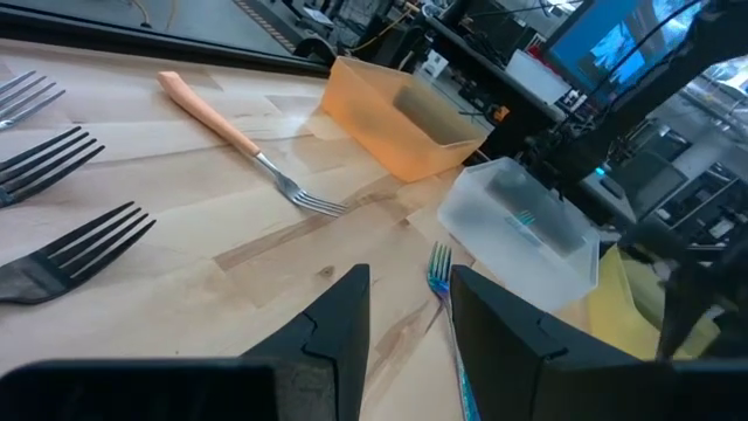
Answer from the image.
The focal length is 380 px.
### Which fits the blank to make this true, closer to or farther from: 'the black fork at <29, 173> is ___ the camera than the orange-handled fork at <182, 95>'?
closer to

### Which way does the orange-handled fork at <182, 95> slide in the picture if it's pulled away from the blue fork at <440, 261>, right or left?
left

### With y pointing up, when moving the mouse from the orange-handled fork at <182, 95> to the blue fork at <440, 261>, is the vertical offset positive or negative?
negative

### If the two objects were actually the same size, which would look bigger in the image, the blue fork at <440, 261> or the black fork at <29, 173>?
the black fork

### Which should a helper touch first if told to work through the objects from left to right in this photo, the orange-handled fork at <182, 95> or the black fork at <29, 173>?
the black fork

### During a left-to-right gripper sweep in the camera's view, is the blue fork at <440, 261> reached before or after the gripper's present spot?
after

